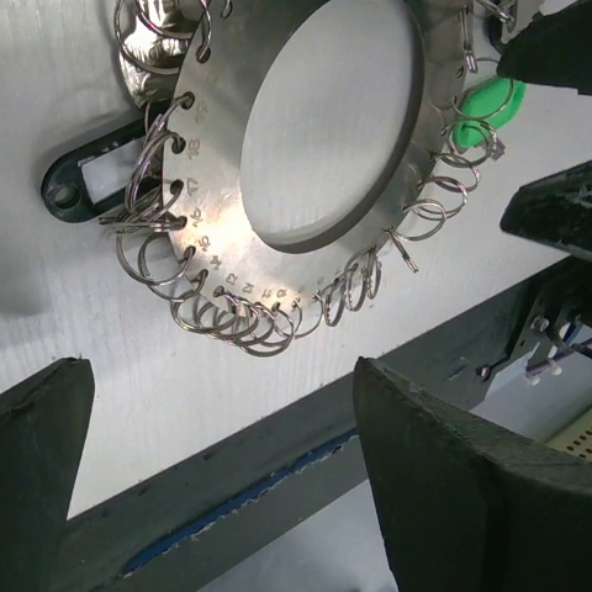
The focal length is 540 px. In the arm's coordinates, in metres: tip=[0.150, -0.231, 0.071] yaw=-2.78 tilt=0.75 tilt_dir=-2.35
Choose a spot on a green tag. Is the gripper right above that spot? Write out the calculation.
Green tag: at (489, 95)
Going straight down, the gripper lands at: (132, 297)
Gap right in the image ≈ 0.172 m
Gap up in the image ≈ 0.044 m
Image right, in the arm's axes = (cos(yaw), sin(yaw)) = (cos(-2.78), sin(-2.78)) = (-0.935, -0.354)
Image up, in the arm's axes = (-sin(yaw), cos(yaw)) = (0.354, -0.935)
Move = gap right * image right + gap up * image up = 0.172 * (-0.935, -0.354) + 0.044 * (0.354, -0.935) = (-0.145, -0.102) m
New position = tip + move = (0.150, -0.231) + (-0.145, -0.102) = (0.005, -0.333) m
Length of the move = sqrt((-0.145)^2 + (-0.102)^2) = 0.177 m
Lined up (within 0.02 m)? 0.177 >= 0.02, so no
